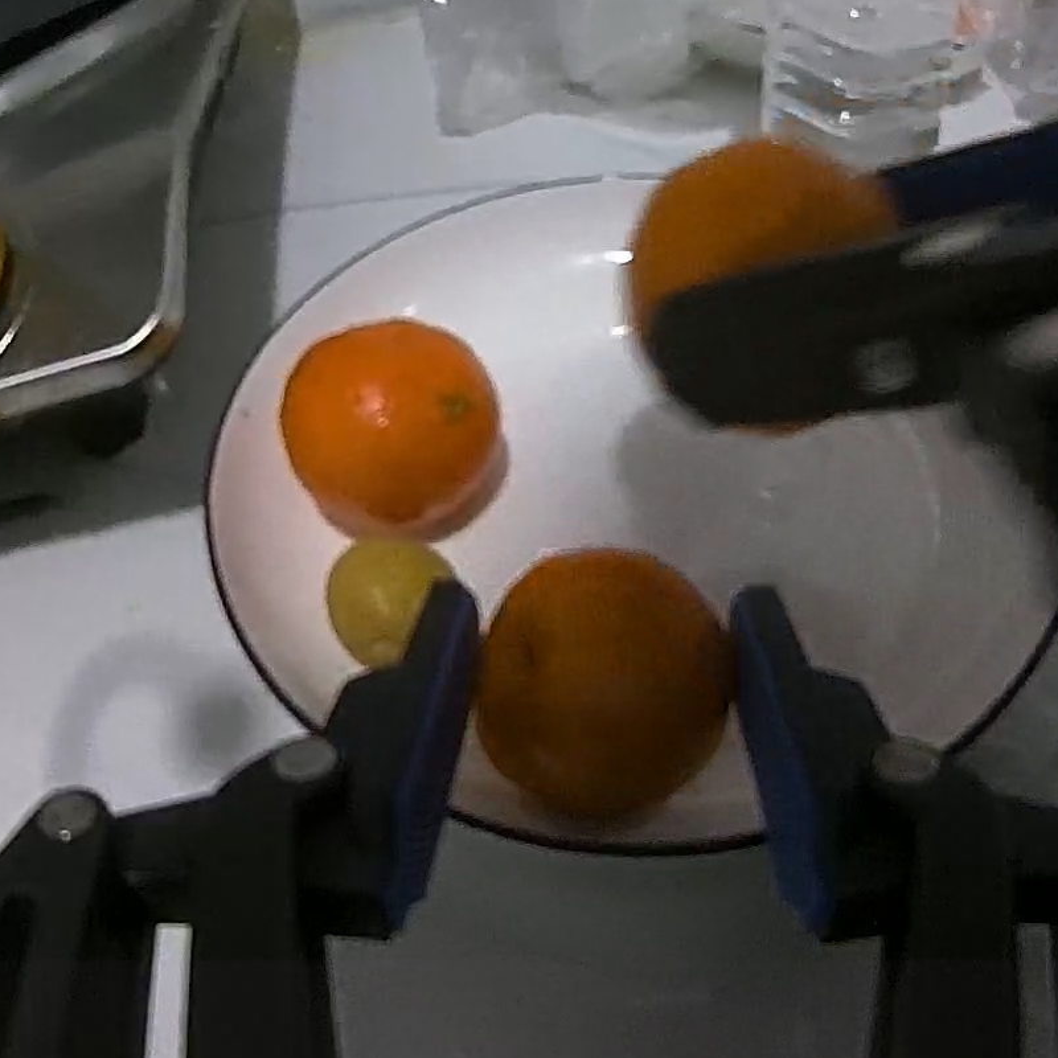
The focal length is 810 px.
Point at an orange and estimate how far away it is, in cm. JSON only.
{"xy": [605, 672], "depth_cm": 10.1}
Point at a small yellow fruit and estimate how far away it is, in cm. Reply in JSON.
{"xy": [377, 589], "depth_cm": 13.0}
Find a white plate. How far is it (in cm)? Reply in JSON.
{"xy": [914, 570], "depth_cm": 15.2}
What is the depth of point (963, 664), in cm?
12.3
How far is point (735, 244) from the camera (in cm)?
10.4
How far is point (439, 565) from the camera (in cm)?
13.6
